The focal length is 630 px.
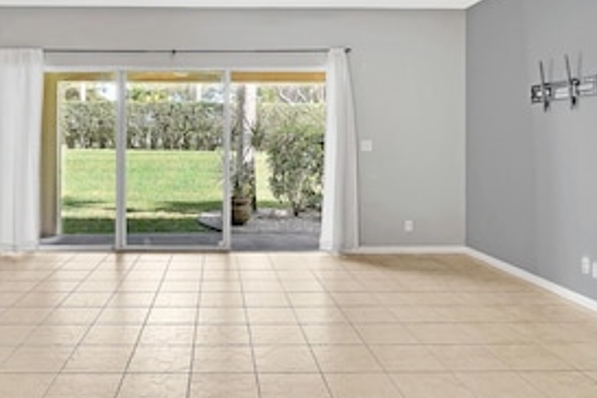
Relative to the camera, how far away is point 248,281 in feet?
18.6

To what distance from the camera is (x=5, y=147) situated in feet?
20.9

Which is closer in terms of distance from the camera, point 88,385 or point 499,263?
point 88,385

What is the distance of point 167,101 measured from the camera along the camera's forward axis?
267 inches

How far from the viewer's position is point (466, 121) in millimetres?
7084

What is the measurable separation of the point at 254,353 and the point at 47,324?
4.85 ft

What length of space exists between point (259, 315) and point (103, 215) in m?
3.06

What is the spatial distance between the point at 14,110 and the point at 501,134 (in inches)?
195

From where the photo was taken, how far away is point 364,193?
7.07m

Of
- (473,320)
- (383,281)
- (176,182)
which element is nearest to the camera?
(473,320)

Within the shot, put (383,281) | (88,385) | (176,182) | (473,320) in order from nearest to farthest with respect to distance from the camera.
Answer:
(88,385) < (473,320) < (383,281) < (176,182)

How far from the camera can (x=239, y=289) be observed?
534 cm

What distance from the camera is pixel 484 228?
22.3 feet

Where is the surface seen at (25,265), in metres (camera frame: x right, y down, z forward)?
(-2.66, 0.64, 5.97)

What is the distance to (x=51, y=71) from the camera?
656cm

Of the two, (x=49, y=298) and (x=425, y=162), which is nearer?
(x=49, y=298)

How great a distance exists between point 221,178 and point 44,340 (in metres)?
3.31

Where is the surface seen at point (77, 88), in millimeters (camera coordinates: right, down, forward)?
(-2463, -1228, 6706)

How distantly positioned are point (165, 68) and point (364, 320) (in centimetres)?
356

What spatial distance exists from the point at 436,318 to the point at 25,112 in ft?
14.9

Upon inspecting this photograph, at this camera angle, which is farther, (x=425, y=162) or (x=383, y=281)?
(x=425, y=162)

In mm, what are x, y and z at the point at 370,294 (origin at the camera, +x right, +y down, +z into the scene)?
(552, 744, 5344)

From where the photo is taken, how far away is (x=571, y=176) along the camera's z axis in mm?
5180
